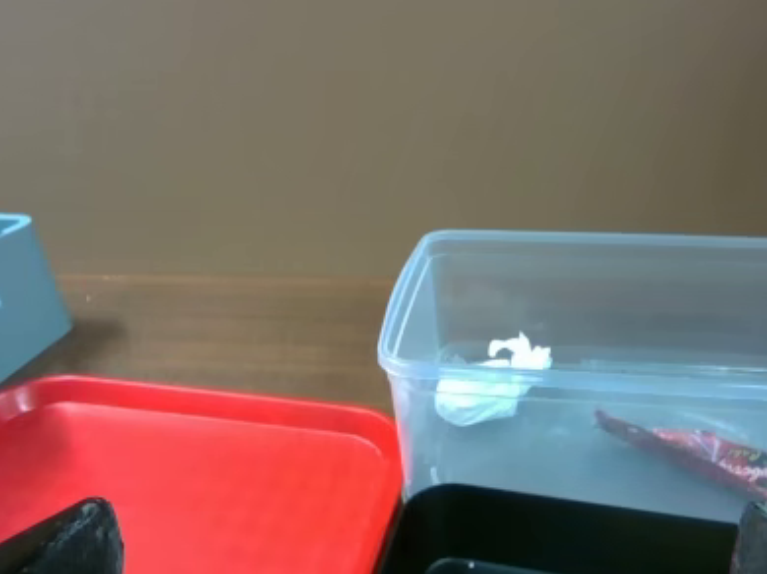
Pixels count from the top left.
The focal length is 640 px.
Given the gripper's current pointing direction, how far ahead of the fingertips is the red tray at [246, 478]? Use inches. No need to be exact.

9 inches.

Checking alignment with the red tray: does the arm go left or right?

Left.

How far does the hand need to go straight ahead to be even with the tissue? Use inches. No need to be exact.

7 inches.

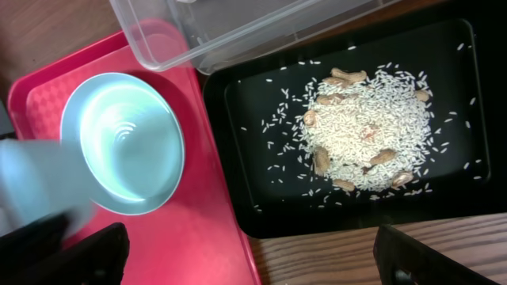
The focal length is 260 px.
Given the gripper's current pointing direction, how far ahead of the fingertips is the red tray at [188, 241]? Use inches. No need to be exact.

7 inches.

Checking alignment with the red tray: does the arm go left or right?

Left.

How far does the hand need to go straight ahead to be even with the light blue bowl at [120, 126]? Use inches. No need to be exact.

10 inches.

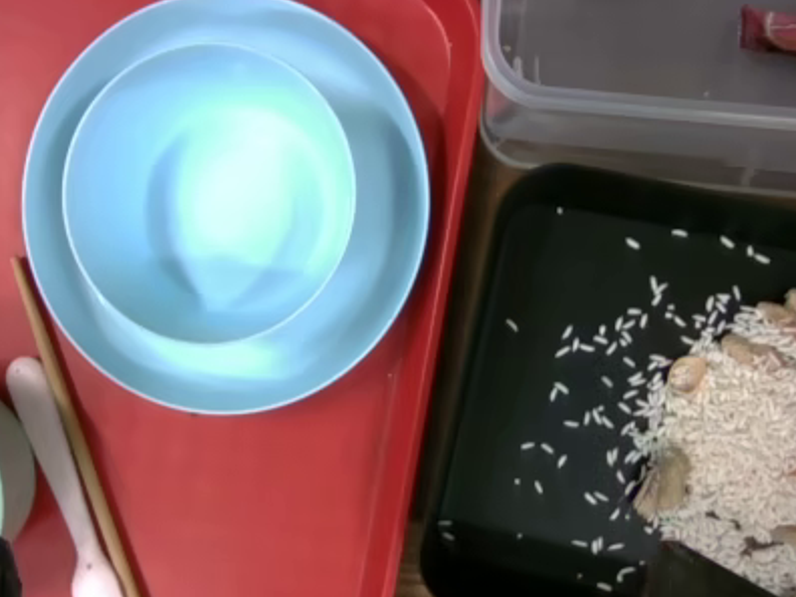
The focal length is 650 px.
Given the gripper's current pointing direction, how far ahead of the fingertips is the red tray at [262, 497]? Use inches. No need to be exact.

7 inches.

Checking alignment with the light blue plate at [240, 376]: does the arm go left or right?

Left.

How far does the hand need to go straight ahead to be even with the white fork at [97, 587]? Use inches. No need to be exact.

7 inches.

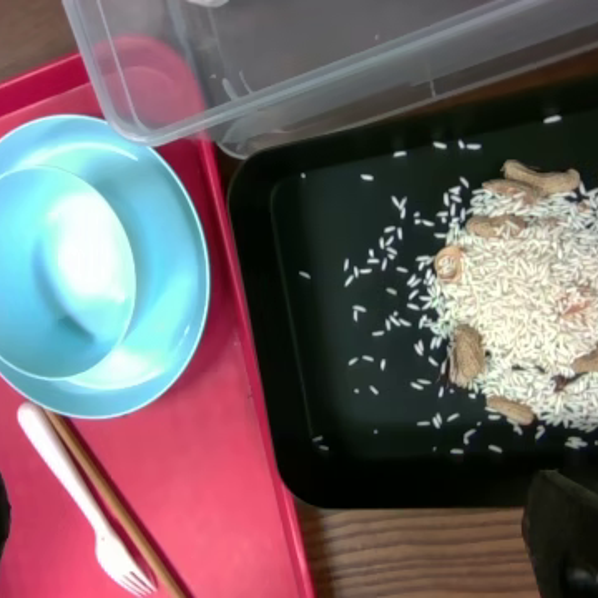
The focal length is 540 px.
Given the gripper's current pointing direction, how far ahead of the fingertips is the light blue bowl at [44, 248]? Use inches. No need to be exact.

10 inches.

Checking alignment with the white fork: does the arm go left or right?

Left.

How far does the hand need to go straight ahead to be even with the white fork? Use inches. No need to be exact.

7 inches.

